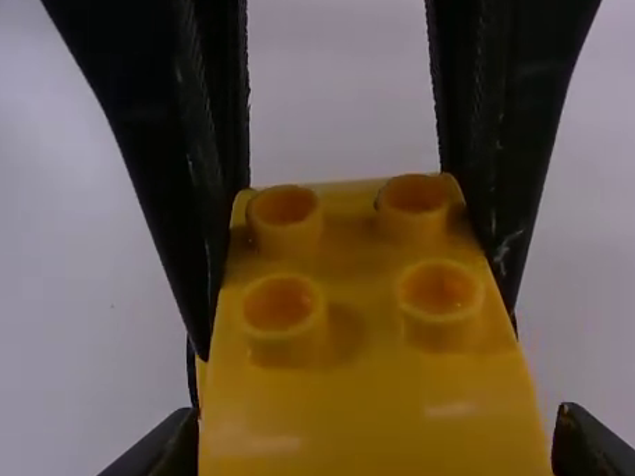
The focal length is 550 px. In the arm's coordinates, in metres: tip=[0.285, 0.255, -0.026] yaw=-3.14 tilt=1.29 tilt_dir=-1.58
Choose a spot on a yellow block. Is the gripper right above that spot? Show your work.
Yellow block: at (372, 434)
Spot straight below the gripper: (383, 438)
Error right in the picture ≈ -0.002 m
Error up in the picture ≈ -0.020 m
Picture right, in the arm's axes = (cos(yaw), sin(yaw)) = (cos(-3.14), sin(-3.14)) = (-1.000, -0.002)
Picture up, in the arm's axes = (-sin(yaw), cos(yaw)) = (0.002, -1.000)
Move = error right × picture right + error up × picture up = -0.002 × (-1.000, -0.002) + (-0.020) × (0.002, -1.000) = (0.002, 0.020) m
New position = tip + move = (0.285, 0.255) + (0.002, 0.020) = (0.287, 0.275) m
Length of the move = √(0.002² + 0.020²) = 0.02010 m
Lined up (within 0.02 m)? 0.02010 ≥ 0.02, so no
